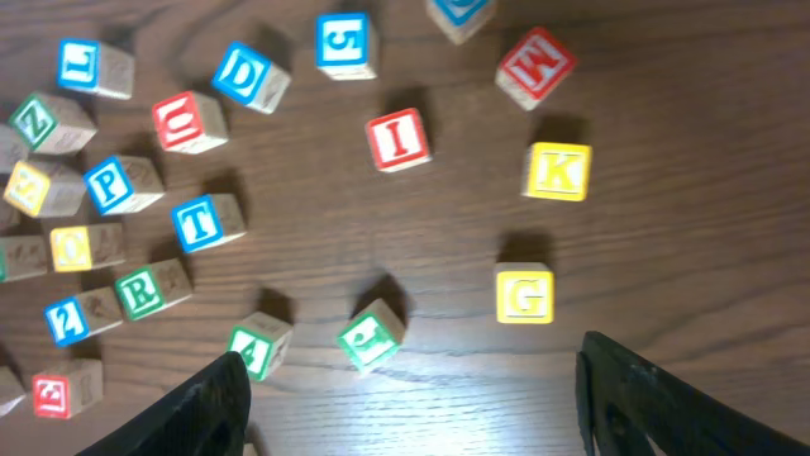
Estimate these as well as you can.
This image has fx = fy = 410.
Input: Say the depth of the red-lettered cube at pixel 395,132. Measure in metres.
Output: approximately 0.239 m
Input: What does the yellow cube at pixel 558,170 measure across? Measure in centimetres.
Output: approximately 3.4 cm
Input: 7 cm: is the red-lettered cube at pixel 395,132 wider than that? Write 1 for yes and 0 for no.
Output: 0
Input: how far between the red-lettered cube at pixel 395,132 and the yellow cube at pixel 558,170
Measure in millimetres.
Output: approximately 94 mm
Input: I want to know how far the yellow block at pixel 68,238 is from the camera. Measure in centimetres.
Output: approximately 28.1 cm
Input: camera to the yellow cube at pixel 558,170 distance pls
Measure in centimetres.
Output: approximately 22.6 cm
